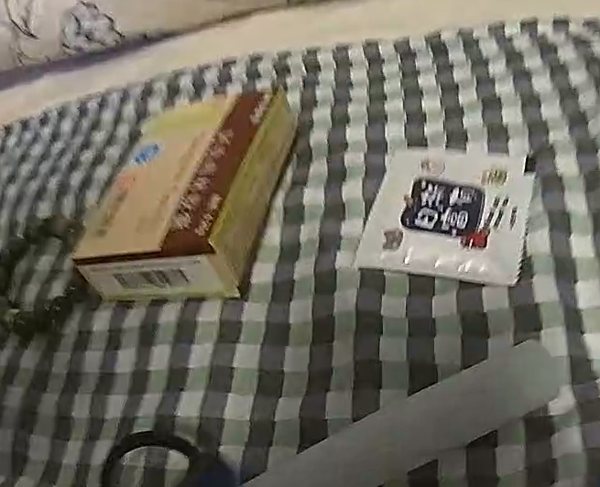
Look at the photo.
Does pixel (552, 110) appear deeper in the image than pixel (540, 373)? yep
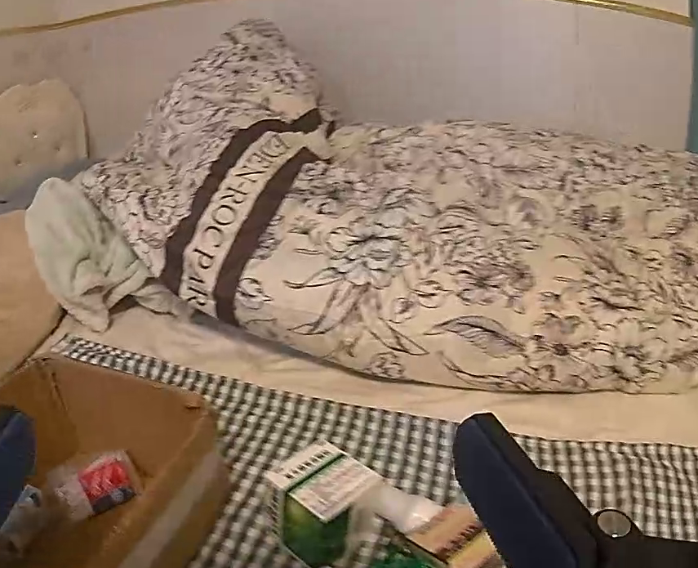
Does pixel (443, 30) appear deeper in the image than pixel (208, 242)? yep
